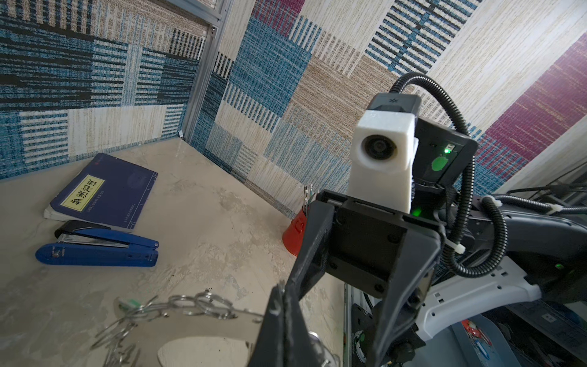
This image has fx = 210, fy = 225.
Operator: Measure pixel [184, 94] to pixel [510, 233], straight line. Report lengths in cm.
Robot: about 82.7 cm
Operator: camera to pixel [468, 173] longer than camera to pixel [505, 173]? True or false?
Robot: false
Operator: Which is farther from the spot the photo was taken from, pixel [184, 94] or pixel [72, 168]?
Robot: pixel [184, 94]
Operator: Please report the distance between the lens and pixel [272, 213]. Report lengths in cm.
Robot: about 68.5 cm
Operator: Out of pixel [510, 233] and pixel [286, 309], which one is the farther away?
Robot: pixel [510, 233]
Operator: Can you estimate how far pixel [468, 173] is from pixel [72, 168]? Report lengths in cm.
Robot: about 69.3 cm
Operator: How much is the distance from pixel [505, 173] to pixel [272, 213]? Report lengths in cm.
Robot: about 64.9 cm
